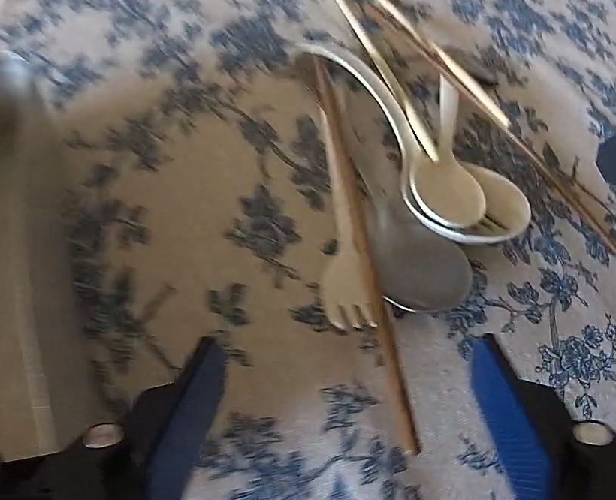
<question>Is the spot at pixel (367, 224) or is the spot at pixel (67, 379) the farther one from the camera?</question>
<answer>The spot at pixel (367, 224).</answer>
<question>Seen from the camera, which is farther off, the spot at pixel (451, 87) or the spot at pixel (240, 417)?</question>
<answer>The spot at pixel (451, 87).</answer>
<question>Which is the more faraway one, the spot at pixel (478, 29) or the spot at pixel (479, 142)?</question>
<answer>The spot at pixel (478, 29).</answer>
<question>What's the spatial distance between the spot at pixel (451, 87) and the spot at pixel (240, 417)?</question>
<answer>199 millimeters.</answer>
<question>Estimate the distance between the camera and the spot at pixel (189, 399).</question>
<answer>93 millimeters.</answer>
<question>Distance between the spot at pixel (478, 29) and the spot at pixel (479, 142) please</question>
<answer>126 millimeters.</answer>
